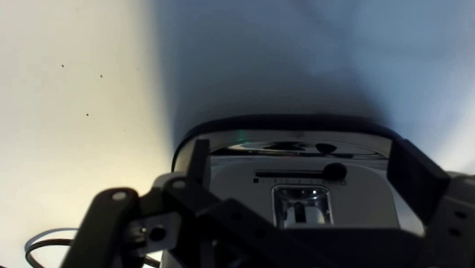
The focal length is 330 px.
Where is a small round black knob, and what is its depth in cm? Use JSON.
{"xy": [334, 171], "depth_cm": 19.7}
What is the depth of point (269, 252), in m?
0.076
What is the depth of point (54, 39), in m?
0.209
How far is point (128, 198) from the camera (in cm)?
10.6
